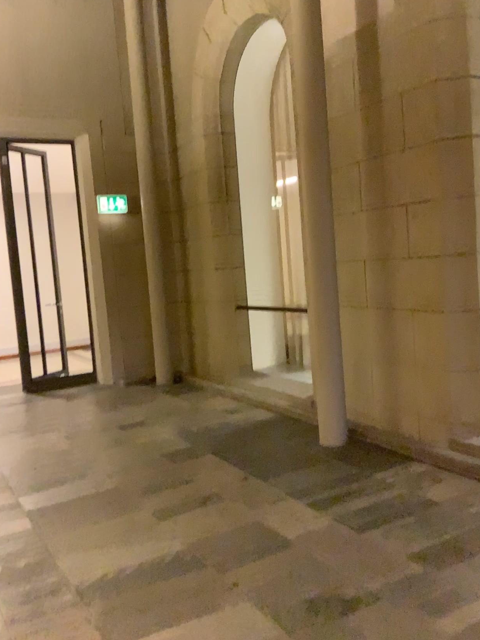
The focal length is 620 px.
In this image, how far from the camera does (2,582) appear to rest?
301cm

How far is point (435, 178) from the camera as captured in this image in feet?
13.7

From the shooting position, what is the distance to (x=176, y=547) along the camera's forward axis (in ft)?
10.7

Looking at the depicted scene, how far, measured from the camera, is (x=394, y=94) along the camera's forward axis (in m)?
4.40

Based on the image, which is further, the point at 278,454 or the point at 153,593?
the point at 278,454

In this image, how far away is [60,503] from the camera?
397cm

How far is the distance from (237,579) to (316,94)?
131 inches

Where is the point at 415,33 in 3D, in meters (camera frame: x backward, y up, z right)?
(-4.20, 1.98, 1.21)

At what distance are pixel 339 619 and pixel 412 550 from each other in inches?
27.3

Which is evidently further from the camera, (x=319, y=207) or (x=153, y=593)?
(x=319, y=207)

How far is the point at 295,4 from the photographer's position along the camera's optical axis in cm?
438

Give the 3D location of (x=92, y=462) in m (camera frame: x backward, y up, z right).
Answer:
(-4.75, -1.09, -1.12)

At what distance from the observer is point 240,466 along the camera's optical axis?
14.5 ft

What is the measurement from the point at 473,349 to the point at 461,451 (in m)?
0.69

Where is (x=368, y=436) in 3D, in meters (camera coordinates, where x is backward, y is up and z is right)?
(-5.00, -0.94, 1.04)

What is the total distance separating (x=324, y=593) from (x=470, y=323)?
89.6 inches

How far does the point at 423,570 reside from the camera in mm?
2821

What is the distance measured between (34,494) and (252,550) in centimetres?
175

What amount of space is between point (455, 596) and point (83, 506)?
89.7 inches

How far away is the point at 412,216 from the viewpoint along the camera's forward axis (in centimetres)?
441
